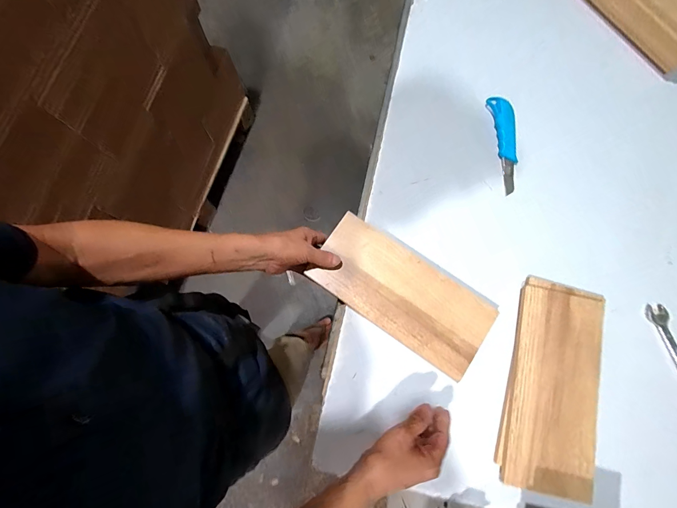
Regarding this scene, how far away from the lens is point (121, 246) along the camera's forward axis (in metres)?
0.39

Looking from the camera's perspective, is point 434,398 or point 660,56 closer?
point 434,398

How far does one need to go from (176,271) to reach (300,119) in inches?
58.56

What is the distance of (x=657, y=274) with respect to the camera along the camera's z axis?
57.7cm

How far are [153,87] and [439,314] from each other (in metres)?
0.91

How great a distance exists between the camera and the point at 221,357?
0.43 metres

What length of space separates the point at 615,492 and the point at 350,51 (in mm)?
1838

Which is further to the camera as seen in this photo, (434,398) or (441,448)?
(434,398)

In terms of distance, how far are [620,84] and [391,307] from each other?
676mm

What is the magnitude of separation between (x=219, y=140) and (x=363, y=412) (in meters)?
1.27

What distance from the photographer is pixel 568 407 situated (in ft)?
1.65

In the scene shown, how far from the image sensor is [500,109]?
61.1 centimetres

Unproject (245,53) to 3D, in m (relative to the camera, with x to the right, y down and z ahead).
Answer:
(-0.408, -0.878, 1.418)

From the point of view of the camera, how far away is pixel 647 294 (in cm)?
56.7

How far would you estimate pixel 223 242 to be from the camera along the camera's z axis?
1.477 ft

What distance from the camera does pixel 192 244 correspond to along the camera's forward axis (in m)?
0.43

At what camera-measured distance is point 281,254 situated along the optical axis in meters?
0.48

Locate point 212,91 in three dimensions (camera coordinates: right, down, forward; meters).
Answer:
(-0.499, -0.645, 1.282)

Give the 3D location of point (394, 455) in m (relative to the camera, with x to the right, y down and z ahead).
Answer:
(0.067, 0.242, 0.385)

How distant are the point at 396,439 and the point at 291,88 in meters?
1.65

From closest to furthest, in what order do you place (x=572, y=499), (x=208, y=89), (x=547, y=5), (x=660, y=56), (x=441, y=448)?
(x=441, y=448), (x=572, y=499), (x=660, y=56), (x=547, y=5), (x=208, y=89)

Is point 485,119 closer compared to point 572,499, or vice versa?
point 572,499

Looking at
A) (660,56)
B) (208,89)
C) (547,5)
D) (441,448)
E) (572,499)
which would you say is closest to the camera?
(441,448)
